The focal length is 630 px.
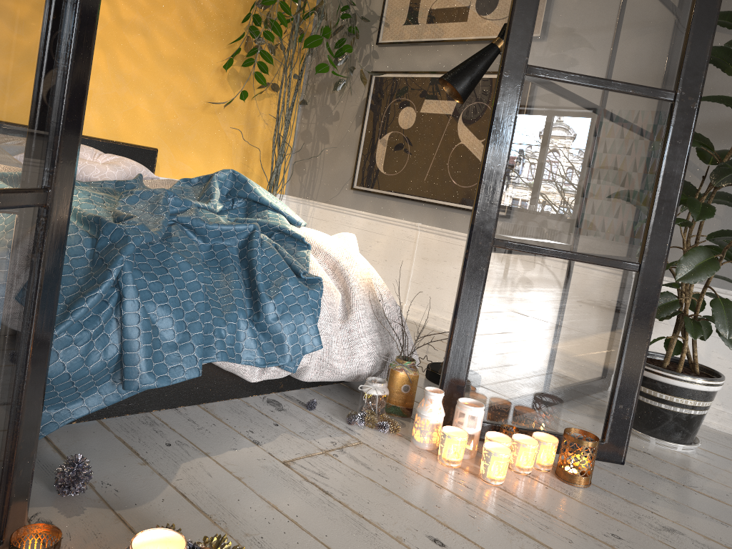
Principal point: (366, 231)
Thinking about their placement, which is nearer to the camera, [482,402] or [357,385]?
[482,402]

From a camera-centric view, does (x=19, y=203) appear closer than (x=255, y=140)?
Yes

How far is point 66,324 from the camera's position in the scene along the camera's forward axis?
1.48 m

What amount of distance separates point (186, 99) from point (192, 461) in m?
2.98

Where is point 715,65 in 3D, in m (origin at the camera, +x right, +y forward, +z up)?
(1.29, 2.33, 0.61)

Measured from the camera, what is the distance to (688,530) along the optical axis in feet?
5.64

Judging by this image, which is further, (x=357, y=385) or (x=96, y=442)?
(x=357, y=385)

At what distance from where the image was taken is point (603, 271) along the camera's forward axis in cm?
204

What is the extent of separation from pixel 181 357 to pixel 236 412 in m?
0.36

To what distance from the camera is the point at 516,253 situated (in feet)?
6.68

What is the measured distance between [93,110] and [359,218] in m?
1.77

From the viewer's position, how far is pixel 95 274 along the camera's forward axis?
1586 millimetres

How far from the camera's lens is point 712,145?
2.41 metres

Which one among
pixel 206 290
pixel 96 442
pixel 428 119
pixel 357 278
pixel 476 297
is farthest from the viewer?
pixel 428 119

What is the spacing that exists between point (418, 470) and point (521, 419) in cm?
46

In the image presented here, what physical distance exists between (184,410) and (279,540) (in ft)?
2.31

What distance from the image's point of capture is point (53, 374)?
1504mm

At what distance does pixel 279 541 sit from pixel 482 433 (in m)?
0.92

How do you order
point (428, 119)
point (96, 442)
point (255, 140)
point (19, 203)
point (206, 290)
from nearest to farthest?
point (19, 203), point (96, 442), point (206, 290), point (428, 119), point (255, 140)

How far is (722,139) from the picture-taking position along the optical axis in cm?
281

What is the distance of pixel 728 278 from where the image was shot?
2509mm

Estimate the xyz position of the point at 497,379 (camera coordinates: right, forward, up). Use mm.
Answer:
(428, 2065, -485)

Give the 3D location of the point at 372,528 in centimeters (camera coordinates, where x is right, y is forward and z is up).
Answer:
(1, 144, -68)
